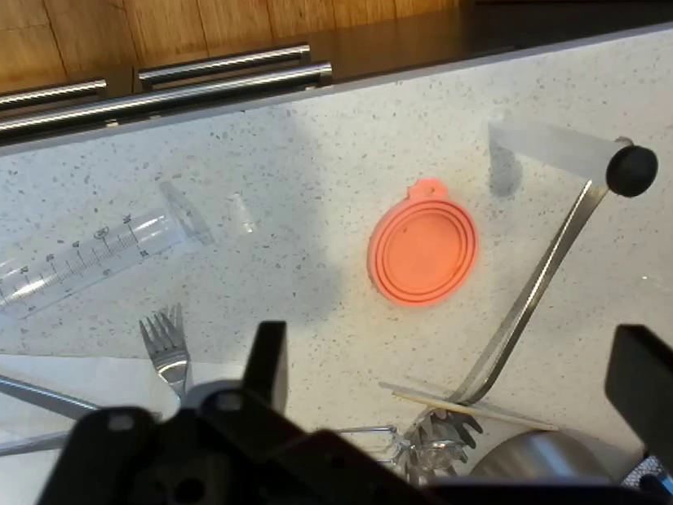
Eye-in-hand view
Determine whether the coral lid at pixel (423, 248) is narrower than 200 mm. -> yes
Estimate the real-world distance between the steel carafe at pixel (538, 455) and the thin pale stick at pixel (476, 411). -> About 99 mm apart.
how far away is the metal pasta server at pixel (538, 288) from the camera in this shot -> Somewhere near 531 mm.
